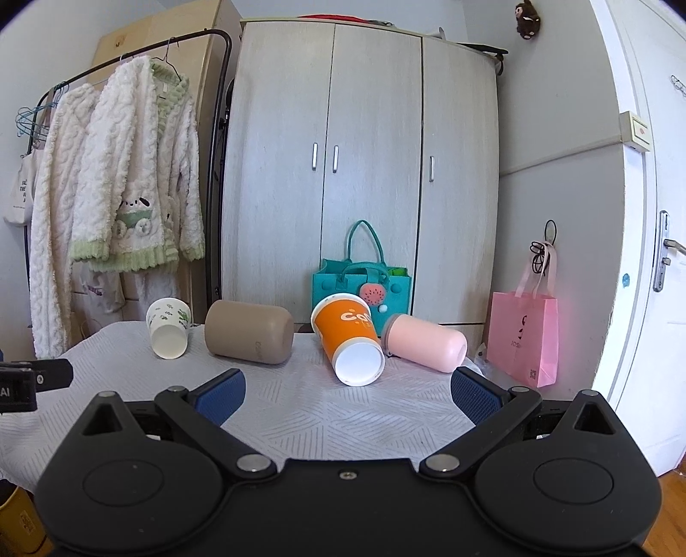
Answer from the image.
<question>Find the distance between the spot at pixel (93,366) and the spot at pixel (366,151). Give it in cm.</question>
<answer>104.6</answer>
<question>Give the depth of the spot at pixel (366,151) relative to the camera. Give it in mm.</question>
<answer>1055</answer>
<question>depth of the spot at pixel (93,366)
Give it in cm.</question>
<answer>31.9</answer>
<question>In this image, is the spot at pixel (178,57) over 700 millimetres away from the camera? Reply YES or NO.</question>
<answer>YES</answer>
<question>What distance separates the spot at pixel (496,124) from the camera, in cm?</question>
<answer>108.8</answer>
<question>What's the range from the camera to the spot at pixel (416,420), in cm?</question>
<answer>30.2</answer>
